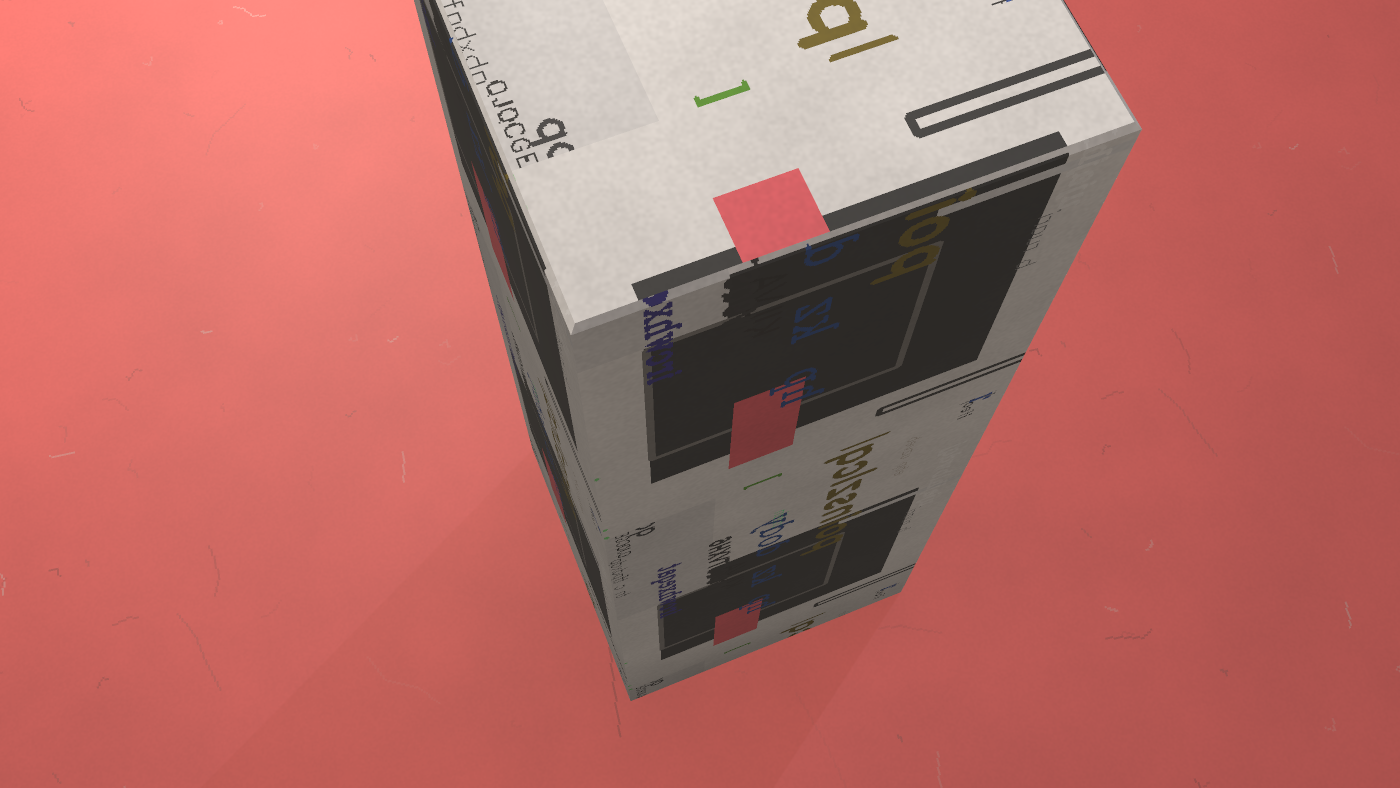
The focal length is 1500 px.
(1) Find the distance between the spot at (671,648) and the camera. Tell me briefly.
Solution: The spot at (671,648) is at a depth of 0.314 metres.
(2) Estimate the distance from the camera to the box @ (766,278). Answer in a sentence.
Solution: In this image, the depth of the box @ (766,278) is roughly 0.166 metres.
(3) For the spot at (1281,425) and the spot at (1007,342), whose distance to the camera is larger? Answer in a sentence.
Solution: Of the pair the spot at (1281,425) and the spot at (1007,342), the one farther out is the spot at (1281,425).
